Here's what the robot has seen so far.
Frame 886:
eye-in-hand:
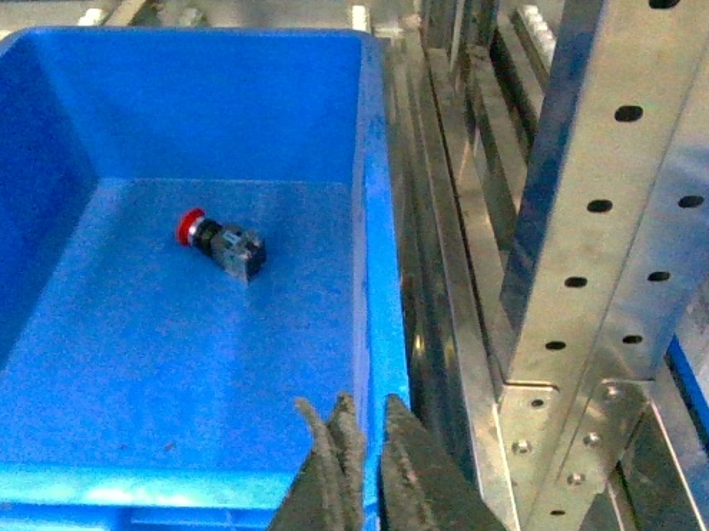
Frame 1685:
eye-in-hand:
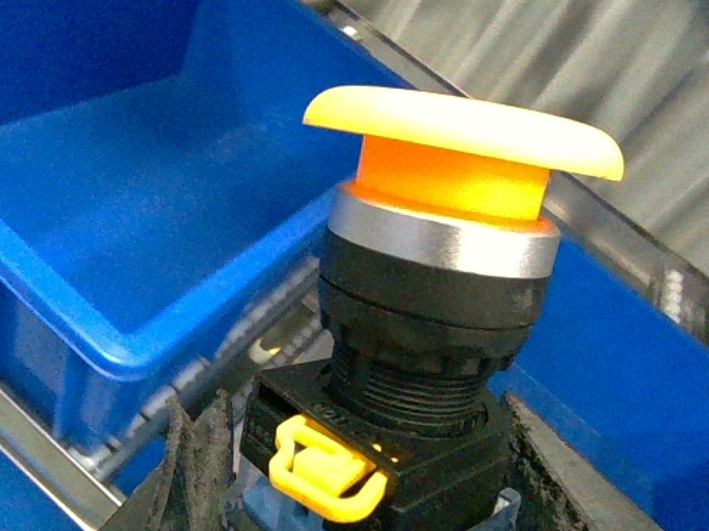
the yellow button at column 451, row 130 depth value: 6.5 centimeters
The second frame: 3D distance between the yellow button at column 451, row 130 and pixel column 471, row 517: 5.4 centimeters
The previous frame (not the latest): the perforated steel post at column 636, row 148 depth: 25.9 centimeters
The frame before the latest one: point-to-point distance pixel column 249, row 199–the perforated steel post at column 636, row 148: 44.2 centimeters
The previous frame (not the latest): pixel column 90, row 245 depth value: 56.7 centimeters
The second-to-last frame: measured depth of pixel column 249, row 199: 62.9 centimeters
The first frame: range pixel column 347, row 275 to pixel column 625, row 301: 27.3 centimeters
